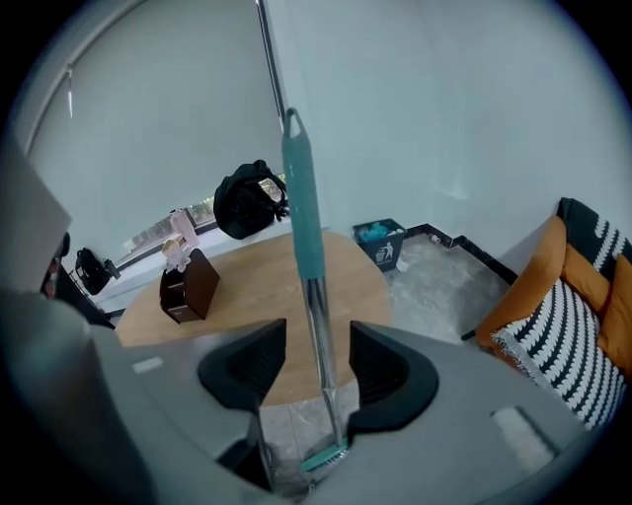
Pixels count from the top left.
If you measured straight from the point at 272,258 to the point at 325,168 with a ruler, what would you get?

around 53.7 cm

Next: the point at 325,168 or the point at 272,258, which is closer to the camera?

the point at 272,258

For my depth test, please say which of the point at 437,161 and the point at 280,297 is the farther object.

the point at 437,161

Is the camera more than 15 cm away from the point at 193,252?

yep

